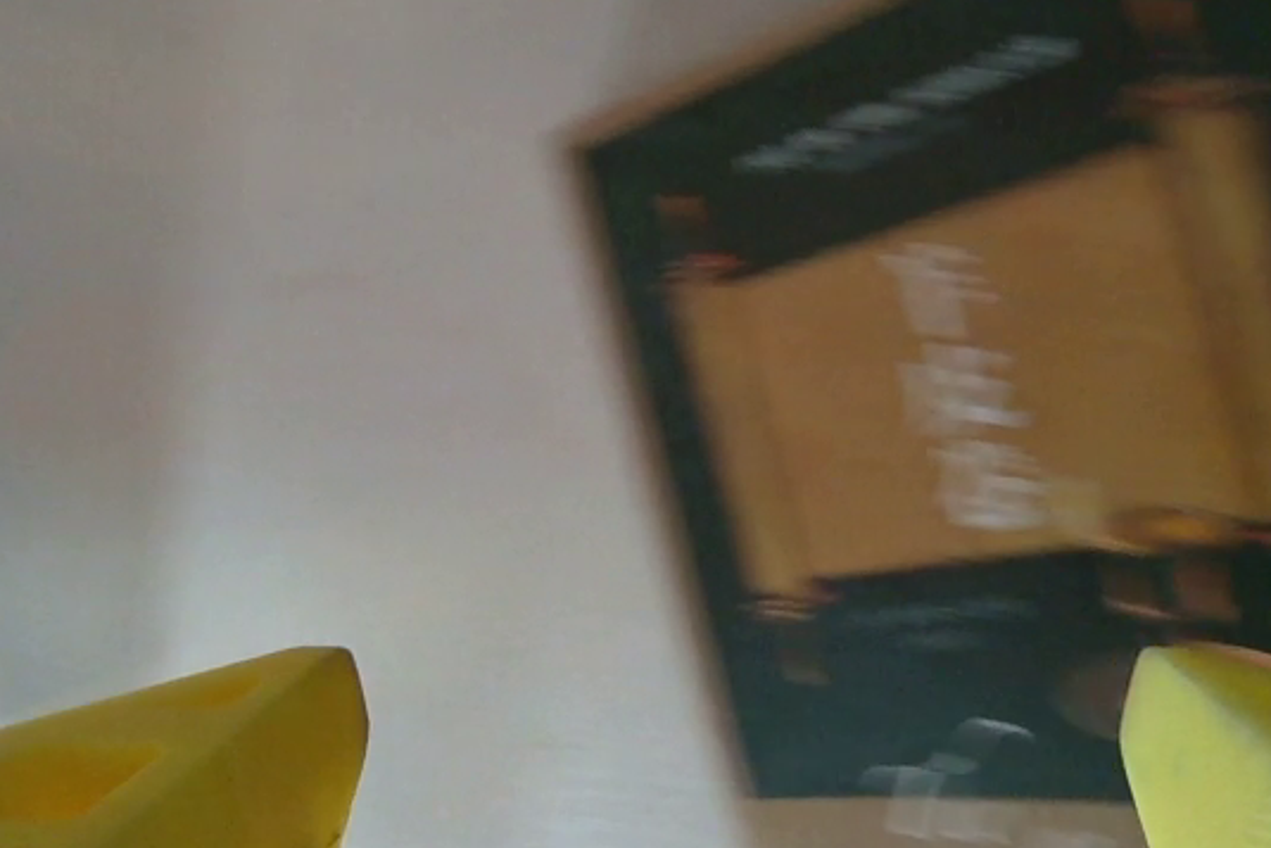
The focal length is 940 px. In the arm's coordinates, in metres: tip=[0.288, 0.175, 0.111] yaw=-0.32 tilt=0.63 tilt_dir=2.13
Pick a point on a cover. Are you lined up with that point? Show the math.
Cover: at (1022, 412)
Where the gripper would land if it went straight down: (963, 527)
Offset right in the image ≈ 0.009 m
Offset up in the image ≈ 0.020 m
Image right, in the arm's axes = (cos(yaw), sin(yaw)) = (cos(-0.32), sin(-0.32)) = (0.949, -0.315)
Image up, in the arm's axes = (-sin(yaw), cos(yaw)) = (0.315, 0.949)
Move = offset right × image right + offset up × image up = 0.009 × (0.949, -0.315) + 0.020 × (0.315, 0.949) = (0.015, 0.016) m
New position = tip + move = (0.288, 0.175) + (0.015, 0.016) = (0.303, 0.191) m
Distance to move = √(0.015² + 0.016²) = 0.022 m
Lined up (within 0.02 m)? 0.022 ≥ 0.02, so no
